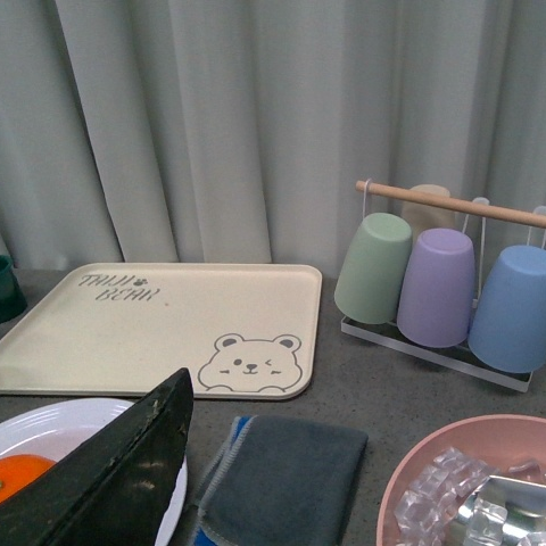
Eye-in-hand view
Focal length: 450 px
Q: Going by the picture, should the dish rack located at [457, 357] be shifted left or right to make it more off-centre?
A: right
Q: Is the plate located at [50, 431] closer to the image's right edge than to its left edge?
A: no
